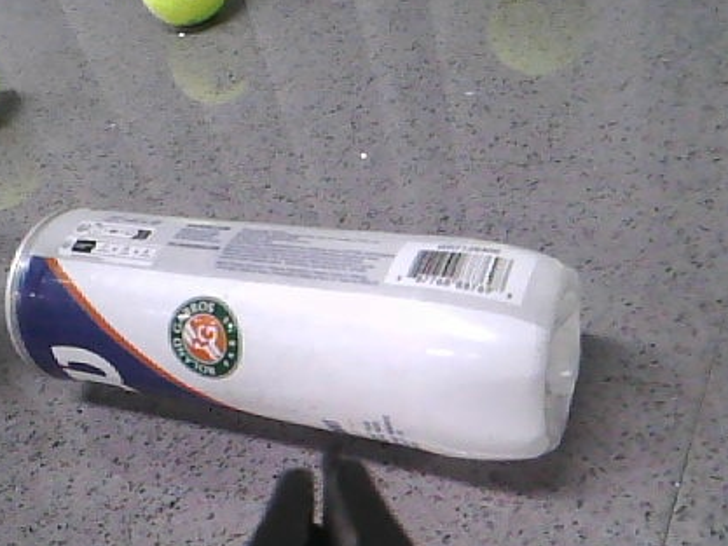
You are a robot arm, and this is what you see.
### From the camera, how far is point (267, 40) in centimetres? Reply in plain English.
The range from the camera to point (267, 40) is 57.4 centimeters.

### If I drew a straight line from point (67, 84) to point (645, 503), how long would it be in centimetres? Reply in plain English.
Taking depth into account, point (67, 84) and point (645, 503) are 49.3 centimeters apart.

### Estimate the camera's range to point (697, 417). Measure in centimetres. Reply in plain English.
The estimated depth of point (697, 417) from the camera is 28.2 centimeters.

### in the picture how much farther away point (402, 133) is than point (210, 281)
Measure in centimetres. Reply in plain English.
From the viewpoint, point (402, 133) is farther than point (210, 281) by approximately 17.0 centimeters.

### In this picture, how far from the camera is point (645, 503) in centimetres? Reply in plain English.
The distance from the camera to point (645, 503) is 26.3 centimeters.

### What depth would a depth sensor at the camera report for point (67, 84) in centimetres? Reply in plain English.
From where the picture was taken, point (67, 84) is about 60.1 centimeters away.

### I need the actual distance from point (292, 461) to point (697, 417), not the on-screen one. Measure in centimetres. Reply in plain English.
The direct distance between point (292, 461) and point (697, 417) works out to 13.6 centimeters.

